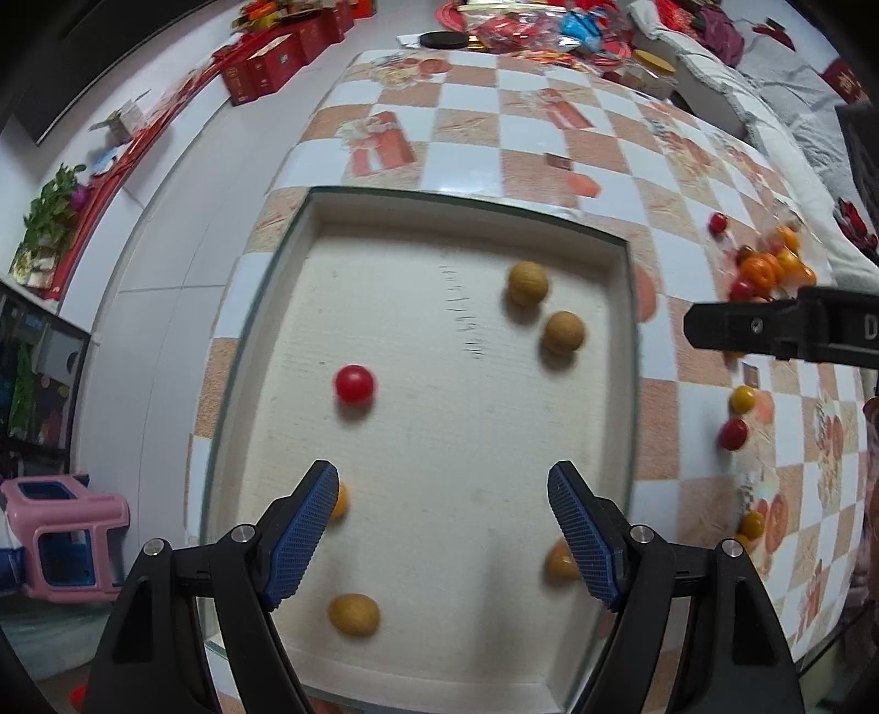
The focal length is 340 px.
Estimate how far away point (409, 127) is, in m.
0.248
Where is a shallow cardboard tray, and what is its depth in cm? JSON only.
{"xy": [629, 351], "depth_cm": 16.7}
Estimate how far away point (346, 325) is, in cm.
18.9
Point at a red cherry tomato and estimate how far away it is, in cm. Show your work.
Pixel: (355, 384)
Opposite edges: (354, 364), (354, 407)
Size in pixels = 407 - 364 = 43 px
Actual size ~ 2.1 cm
Distance from the camera = focal length * actual size / size in pixels = 340 * 2.1 / 43 = 16.6 cm
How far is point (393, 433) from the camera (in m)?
0.174
